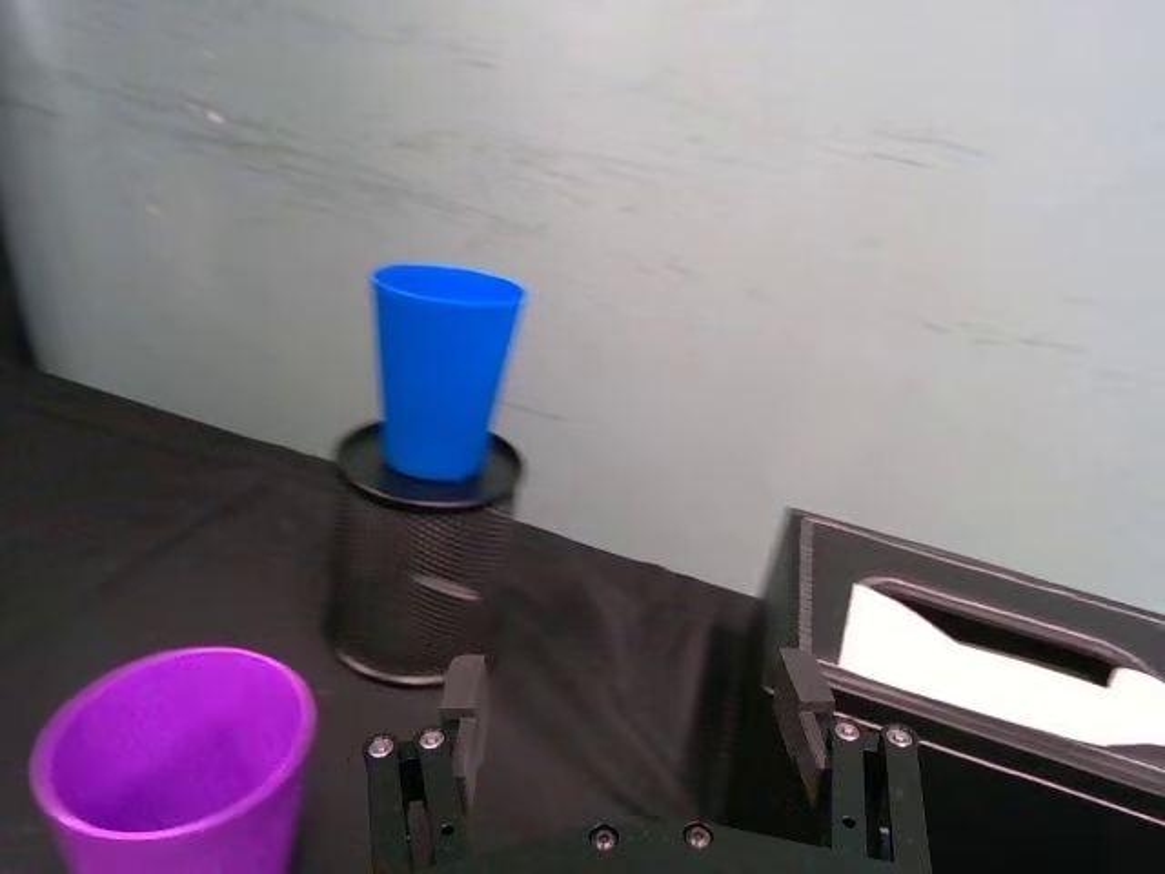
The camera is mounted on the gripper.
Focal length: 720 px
[INFO] the purple cup near <173, 767> or the black tissue box near <983, 676> farther away: the black tissue box
[INFO] width across the blue cup near <441, 374>: 5.0 centimetres
[INFO] the blue cup near <441, 374> length estimate: 9.7 centimetres
[INFO] the blue cup near <441, 374> depth: 28.2 centimetres
